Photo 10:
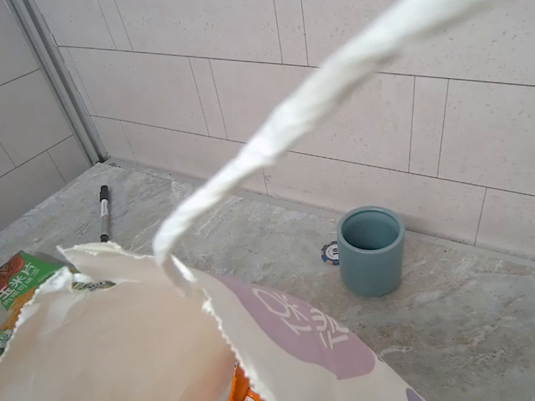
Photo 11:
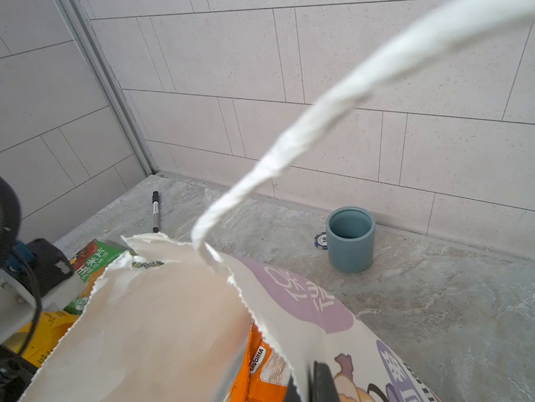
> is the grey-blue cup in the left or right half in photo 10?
right
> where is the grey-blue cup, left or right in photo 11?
right
